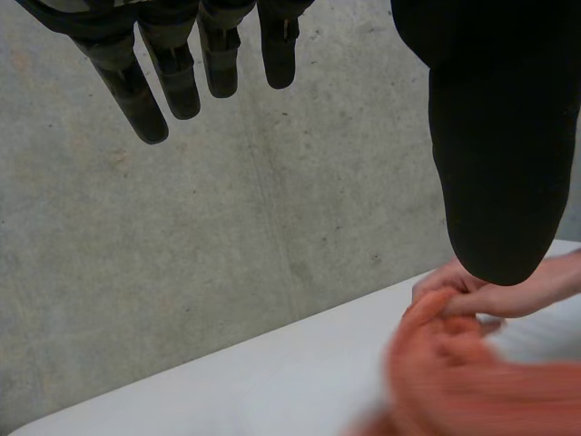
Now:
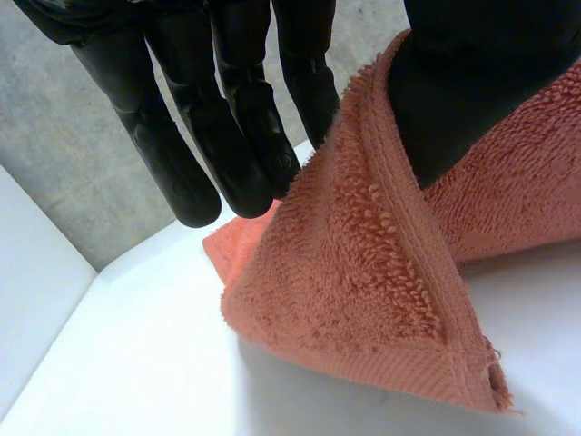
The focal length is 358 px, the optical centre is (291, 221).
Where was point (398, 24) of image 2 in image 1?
[353, 253]
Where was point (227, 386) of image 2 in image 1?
out of view
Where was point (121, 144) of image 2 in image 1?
[74, 312]
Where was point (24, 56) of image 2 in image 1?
[13, 222]
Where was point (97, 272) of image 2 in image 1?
out of view
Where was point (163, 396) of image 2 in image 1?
out of view
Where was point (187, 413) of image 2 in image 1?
out of view
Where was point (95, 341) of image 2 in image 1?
out of view
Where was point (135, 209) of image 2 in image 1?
[65, 375]
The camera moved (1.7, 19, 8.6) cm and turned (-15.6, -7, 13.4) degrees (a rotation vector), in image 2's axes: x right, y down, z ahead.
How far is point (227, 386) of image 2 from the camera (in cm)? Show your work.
Same point in image 1: out of view, so can't triangulate
Estimated depth ~ 20.2 cm
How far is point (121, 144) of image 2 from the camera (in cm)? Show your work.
Same point in image 1: (74, 312)
Lens distortion: small
Without the rotation = (74, 312) rotated by (15.6, 7, -13.4) degrees = (151, 249)
Disparity in y = 249 - 144 = 105 px
Pixels from centre = 249 - 221 = 28 px
Depth = (focal length * move down - pixels from centre * move ahead) / disparity = (358 * 19 - 28 * 8.6) / 105 = (6802 - 240.8) / 105 = 6561.2 / 105 = 62.5 cm
